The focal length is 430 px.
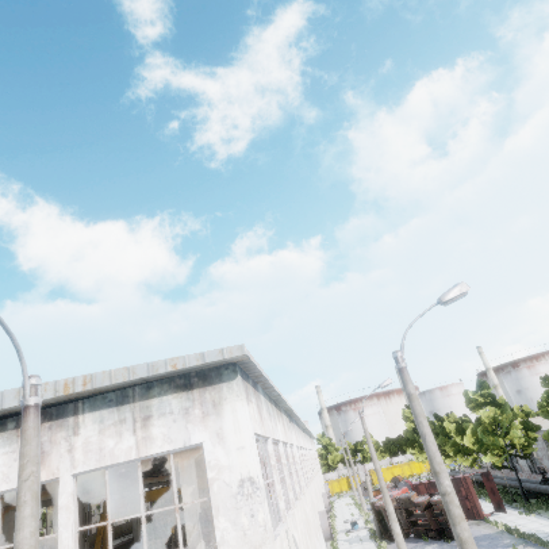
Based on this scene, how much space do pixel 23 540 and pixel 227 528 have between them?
6.56m

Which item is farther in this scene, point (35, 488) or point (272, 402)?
point (272, 402)

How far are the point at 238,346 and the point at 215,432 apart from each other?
234cm

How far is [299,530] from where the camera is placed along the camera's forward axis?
18457 millimetres

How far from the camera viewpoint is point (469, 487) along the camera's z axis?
38318 mm

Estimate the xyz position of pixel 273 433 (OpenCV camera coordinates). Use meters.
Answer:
(-0.11, 6.41, 17.99)

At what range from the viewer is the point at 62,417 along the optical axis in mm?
12669

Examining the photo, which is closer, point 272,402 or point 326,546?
point 272,402

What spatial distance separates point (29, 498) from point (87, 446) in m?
6.92

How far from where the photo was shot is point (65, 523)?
1165 centimetres

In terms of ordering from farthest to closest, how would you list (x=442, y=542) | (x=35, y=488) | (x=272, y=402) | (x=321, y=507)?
(x=321, y=507) > (x=442, y=542) > (x=272, y=402) > (x=35, y=488)

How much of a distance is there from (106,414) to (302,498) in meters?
14.9

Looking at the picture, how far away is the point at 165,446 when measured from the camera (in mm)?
12083

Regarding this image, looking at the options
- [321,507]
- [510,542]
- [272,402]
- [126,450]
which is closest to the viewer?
[126,450]

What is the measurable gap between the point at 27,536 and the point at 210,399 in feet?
22.3

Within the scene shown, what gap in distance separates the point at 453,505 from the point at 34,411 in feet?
29.4

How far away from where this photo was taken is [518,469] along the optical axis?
50.6m

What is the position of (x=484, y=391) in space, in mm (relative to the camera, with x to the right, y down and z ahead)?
(18303, 10333, 40047)

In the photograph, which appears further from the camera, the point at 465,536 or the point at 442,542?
the point at 442,542

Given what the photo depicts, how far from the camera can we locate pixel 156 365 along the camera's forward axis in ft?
40.3

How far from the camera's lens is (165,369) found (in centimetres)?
1222

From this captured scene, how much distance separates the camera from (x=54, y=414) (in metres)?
12.7

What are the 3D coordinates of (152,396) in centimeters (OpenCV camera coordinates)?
(-357, 355, 1262)
